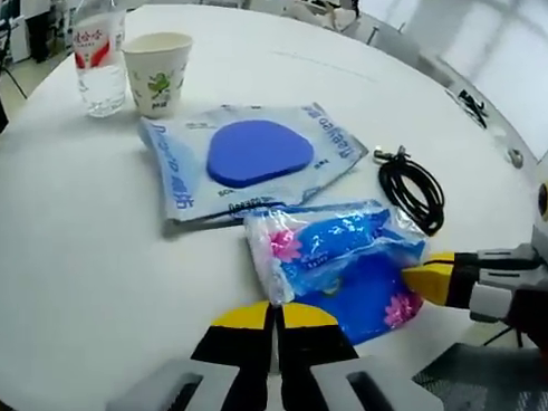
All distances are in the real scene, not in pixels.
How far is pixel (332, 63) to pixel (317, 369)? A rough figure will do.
0.61 m
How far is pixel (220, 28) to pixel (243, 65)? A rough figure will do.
0.27 m
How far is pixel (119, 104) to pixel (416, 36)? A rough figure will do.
3.51 m
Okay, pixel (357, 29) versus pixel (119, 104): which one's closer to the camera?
Pixel (119, 104)
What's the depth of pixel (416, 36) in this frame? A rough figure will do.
2.10 m
